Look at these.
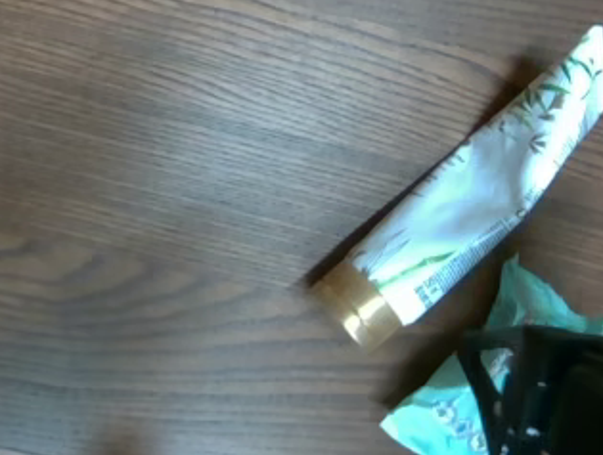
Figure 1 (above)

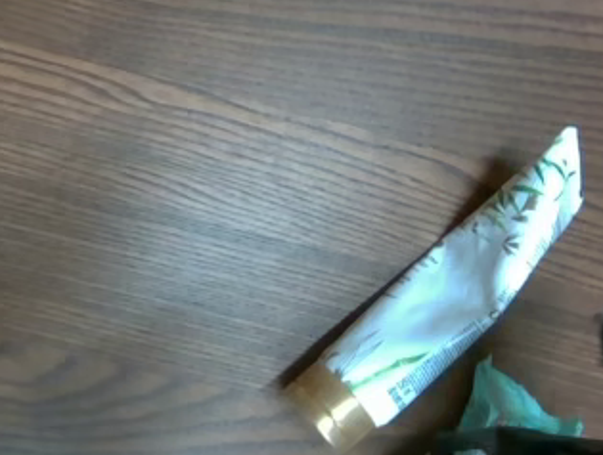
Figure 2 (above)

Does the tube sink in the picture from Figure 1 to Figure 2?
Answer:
yes
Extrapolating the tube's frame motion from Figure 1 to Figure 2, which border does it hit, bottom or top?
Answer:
bottom
